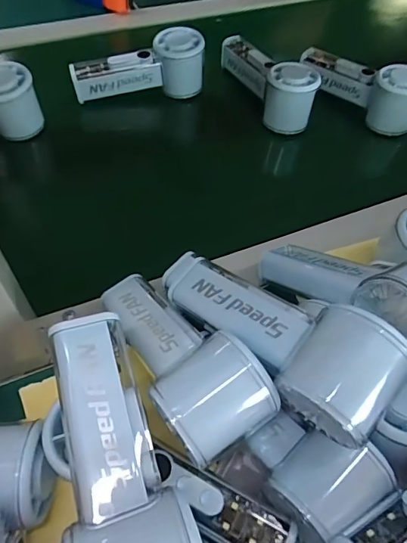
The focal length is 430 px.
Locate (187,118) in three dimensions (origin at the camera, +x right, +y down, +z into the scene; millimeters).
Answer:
(-21, -197, 555)

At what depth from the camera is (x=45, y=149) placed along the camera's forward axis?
1.671 ft

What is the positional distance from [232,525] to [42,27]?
0.650m

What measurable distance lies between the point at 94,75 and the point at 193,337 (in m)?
0.357

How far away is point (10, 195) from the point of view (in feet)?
1.666

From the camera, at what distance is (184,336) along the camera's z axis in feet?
0.905

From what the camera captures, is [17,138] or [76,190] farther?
[76,190]

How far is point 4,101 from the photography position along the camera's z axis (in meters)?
0.429

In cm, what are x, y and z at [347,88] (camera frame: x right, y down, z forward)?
(17.3, -21.9, 51.6)

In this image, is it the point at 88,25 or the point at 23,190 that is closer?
the point at 23,190

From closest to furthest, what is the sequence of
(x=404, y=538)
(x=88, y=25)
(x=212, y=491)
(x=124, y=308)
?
(x=404, y=538) → (x=212, y=491) → (x=124, y=308) → (x=88, y=25)

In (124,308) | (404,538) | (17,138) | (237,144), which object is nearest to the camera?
(404,538)

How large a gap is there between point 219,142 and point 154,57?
134 mm

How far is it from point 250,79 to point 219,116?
6.0 centimetres

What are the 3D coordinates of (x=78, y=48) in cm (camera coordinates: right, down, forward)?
(-18.1, -32.2, 62.2)

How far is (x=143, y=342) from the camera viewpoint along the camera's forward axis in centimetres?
28.0

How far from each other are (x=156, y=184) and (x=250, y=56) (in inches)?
7.74

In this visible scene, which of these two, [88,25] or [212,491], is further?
[88,25]

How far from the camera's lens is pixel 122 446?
21.3 centimetres

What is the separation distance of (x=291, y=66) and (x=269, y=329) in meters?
0.345

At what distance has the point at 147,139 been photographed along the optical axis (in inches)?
22.07

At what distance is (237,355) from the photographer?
0.237m

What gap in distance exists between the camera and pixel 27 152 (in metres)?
0.499
